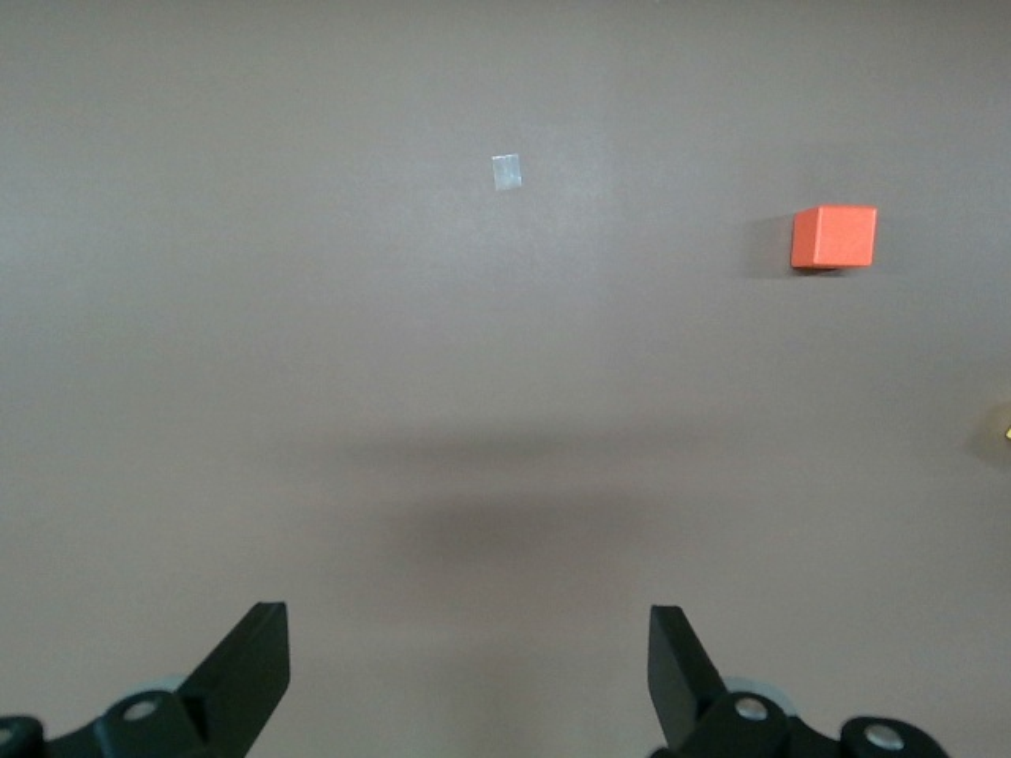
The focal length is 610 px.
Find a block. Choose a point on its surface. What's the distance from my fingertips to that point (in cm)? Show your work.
Where the fingertips would meet: pixel (471, 617), depth: about 16.4 cm
Block: pixel (833, 236), depth: about 52.0 cm
Ahead = object depth - fingertip depth = 52.0 - 16.4 = 35.6 cm
Right of the fingertips: about 28.6 cm
Down from the fingertips: about -19.0 cm
Distance = sqrt(ahead^2 + right^2 + down^2) = sqrt(35.6^2 + 28.6^2 + (-19.0)^2) = 49.5 cm
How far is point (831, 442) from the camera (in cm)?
58.5
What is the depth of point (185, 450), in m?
0.599
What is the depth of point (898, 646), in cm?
61.3
